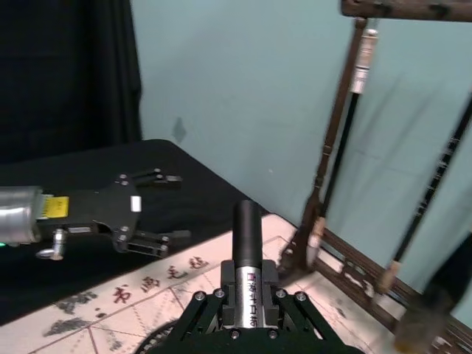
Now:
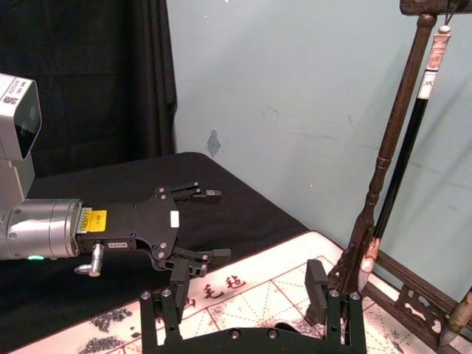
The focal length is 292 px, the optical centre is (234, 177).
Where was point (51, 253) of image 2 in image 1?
[12, 239]
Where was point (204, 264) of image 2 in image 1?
[165, 245]
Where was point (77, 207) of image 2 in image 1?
[38, 194]
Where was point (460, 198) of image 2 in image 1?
[395, 180]
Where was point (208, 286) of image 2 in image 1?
[172, 267]
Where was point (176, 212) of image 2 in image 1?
[137, 198]
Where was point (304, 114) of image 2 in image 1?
[263, 103]
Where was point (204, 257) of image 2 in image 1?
[164, 238]
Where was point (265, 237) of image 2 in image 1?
[227, 220]
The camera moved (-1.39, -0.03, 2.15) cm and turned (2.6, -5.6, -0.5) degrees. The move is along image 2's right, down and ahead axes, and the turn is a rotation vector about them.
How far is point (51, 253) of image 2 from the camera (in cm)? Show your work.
Match in image 1: (12, 239)
Lens distortion: small
With the camera's turn undone = (12, 239) rotated by (-2.6, 5.6, 0.5) degrees = (52, 247)
Shift in y = 247 - 253 = -6 px, too small to triangulate
Estimated depth ≈ 25.5 cm
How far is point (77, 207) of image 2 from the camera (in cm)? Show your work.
Match in image 1: (38, 194)
Lens distortion: small
With the camera's turn undone = (38, 194) rotated by (-2.6, 5.6, 0.5) degrees = (76, 204)
Shift in y = 204 - 207 = -3 px, too small to triangulate
Estimated depth ≈ 26.9 cm
